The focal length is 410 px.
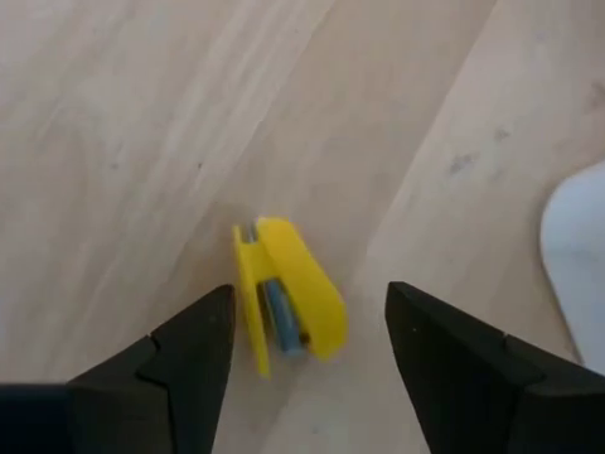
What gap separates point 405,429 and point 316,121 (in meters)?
0.098

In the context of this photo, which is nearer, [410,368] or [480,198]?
[410,368]

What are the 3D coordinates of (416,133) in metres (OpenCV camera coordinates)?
(0.036, -0.029, 0.131)

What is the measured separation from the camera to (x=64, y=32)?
101mm

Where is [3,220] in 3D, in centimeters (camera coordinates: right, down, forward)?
(-7.5, -0.2, 9.6)

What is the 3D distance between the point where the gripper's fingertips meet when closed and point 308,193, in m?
0.031

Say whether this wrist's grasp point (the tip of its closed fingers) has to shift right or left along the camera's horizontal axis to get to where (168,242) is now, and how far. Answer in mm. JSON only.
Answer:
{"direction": "left", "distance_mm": 38}

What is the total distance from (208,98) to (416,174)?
67 mm

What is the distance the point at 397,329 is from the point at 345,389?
3.5cm

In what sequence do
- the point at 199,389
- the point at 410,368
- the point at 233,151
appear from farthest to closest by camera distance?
the point at 233,151, the point at 410,368, the point at 199,389

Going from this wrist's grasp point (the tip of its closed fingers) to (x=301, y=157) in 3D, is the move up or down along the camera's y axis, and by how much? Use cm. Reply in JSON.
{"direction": "up", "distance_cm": 4.0}

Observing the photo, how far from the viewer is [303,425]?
11.8cm

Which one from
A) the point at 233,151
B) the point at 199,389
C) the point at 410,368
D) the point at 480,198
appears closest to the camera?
the point at 199,389

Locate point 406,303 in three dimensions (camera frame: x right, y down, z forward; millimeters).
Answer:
(23, 17, 93)

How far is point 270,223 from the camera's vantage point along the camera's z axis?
0.112m

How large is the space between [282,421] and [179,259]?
55 mm

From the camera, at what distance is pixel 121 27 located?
105 millimetres

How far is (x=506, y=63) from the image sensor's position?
0.141m

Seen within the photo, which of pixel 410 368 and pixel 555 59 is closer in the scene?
pixel 410 368

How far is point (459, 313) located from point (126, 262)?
8.1cm

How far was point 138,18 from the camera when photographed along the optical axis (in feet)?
0.350

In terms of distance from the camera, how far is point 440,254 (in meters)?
0.133

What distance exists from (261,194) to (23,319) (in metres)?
0.070

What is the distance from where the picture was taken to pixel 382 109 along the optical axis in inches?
5.02

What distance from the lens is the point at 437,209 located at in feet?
0.436

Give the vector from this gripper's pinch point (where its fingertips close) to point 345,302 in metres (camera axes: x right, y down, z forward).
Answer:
(0.011, 0.003, 0.013)
